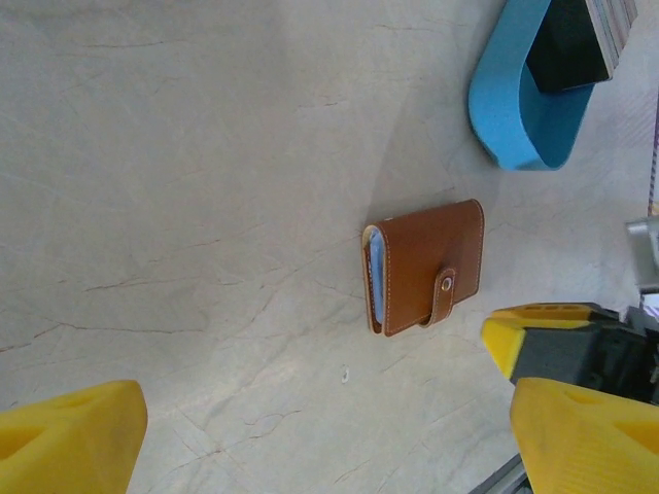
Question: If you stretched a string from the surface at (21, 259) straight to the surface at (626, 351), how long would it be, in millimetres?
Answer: about 289 mm

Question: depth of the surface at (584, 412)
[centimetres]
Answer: about 7.1 cm

